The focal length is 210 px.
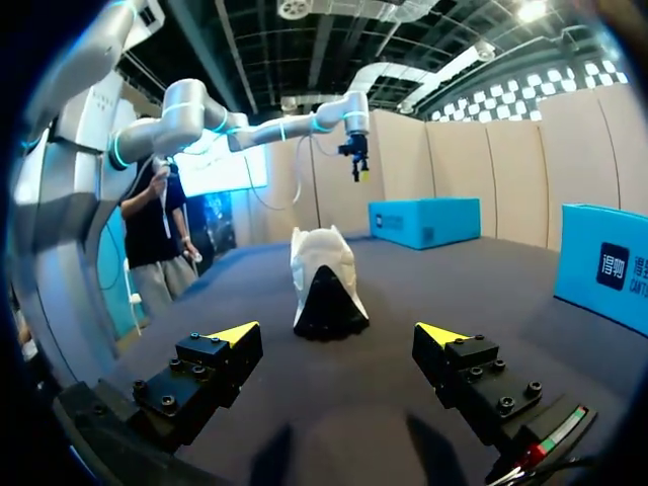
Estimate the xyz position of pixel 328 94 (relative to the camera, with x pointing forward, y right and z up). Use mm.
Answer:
(4399, -245, 3939)

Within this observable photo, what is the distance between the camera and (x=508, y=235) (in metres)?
1.936

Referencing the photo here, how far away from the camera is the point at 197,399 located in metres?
0.047

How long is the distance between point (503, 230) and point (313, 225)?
2.243 metres

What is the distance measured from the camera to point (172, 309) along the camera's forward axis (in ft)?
1.050

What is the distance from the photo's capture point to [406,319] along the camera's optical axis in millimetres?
252

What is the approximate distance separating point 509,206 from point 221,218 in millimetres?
3296

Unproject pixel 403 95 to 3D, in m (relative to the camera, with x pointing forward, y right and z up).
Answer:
(4.536, 1.789, 4.207)

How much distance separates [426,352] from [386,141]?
2.192 meters

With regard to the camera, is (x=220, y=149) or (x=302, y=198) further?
(x=302, y=198)

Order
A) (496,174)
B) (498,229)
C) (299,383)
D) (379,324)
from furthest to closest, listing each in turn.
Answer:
(498,229) > (496,174) > (379,324) > (299,383)

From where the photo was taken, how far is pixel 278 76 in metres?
3.645

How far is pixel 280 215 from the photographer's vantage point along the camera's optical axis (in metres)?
2.125

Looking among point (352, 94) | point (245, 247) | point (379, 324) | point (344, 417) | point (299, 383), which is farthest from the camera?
point (245, 247)

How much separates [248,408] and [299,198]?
2.082 metres

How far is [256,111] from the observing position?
4.819m

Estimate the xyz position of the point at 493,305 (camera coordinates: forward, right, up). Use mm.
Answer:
(234, 218, -79)

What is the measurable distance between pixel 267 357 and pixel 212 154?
201.1 cm

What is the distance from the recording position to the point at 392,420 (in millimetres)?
114

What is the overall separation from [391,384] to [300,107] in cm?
639.4

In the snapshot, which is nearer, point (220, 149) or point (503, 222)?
point (220, 149)

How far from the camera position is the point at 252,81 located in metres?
3.483
